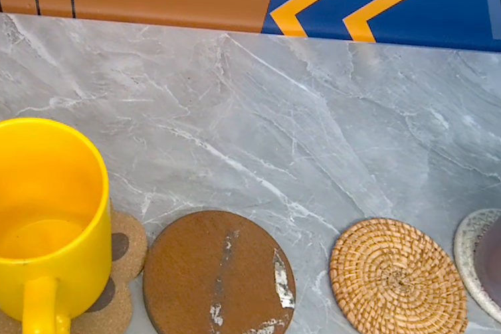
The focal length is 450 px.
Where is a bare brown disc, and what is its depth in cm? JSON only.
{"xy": [216, 288], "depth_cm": 31.3}
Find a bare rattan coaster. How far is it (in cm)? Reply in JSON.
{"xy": [399, 286], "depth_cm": 34.2}
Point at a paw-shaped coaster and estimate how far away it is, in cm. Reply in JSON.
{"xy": [103, 326], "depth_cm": 29.6}
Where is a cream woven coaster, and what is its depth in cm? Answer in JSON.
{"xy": [464, 256], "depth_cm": 36.2}
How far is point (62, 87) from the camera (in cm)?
39.7
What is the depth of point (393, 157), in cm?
41.1
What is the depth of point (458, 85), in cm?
47.1
